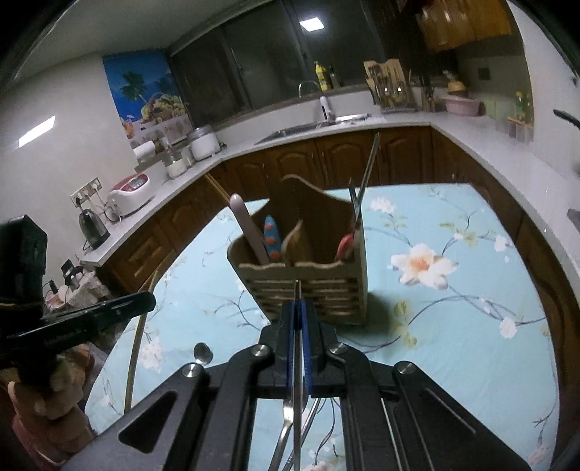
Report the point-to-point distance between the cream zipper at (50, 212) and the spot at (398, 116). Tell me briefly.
I don't see any cream zipper in this image.
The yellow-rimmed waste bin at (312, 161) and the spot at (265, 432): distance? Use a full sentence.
I can't find the yellow-rimmed waste bin in this picture.
Depth-wise, the spot at (409, 240) or the spot at (111, 220): which comes first? Use a full sentence.
From the camera's viewpoint, the closer of the spot at (409, 240) and the spot at (111, 220) is the spot at (409, 240).
Point to a spoon, then give the depth in inches.
(202, 350), 11.5 inches
Point to a rice cooker, then give the depth in inches.
(129, 194), 39.6 inches
Checking: how far is the wooden utensil holder at (308, 286) from the spot at (455, 132)? Use a full sentence.
Taking depth into account, the wooden utensil holder at (308, 286) and the spot at (455, 132) are 38.5 inches apart.
